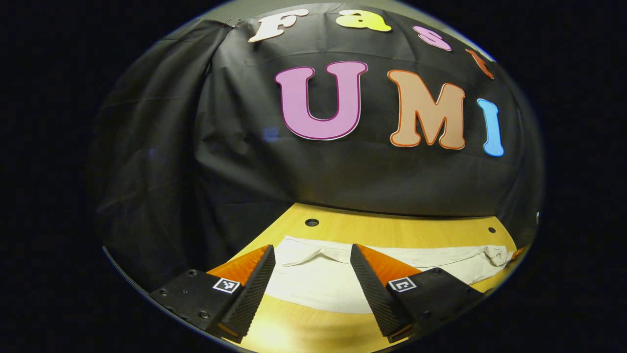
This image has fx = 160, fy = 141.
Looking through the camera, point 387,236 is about 43 centimetres away.
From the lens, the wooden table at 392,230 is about 46 centimetres away.
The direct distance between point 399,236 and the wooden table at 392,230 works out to 4 centimetres.
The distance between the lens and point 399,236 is 43 centimetres.
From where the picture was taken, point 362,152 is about 48 centimetres away.
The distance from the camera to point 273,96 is 49 centimetres.
